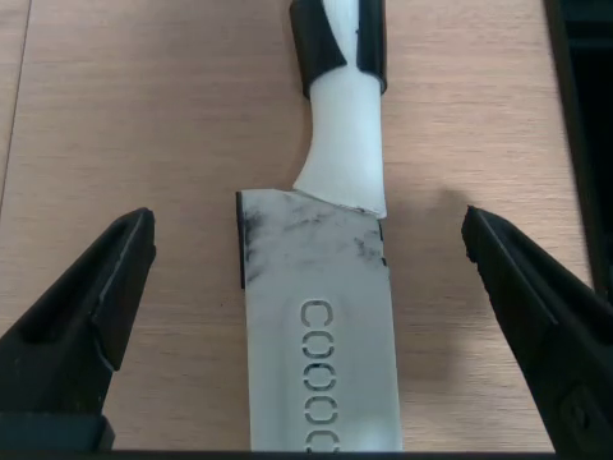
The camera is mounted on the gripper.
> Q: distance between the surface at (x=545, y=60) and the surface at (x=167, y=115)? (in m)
0.152 meters
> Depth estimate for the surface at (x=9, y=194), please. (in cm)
15.4 centimeters
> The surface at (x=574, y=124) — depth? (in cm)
16.4 centimeters
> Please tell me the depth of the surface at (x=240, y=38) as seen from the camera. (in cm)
17.1 centimeters
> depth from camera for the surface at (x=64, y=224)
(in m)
0.152 meters
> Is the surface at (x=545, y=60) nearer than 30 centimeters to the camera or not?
yes
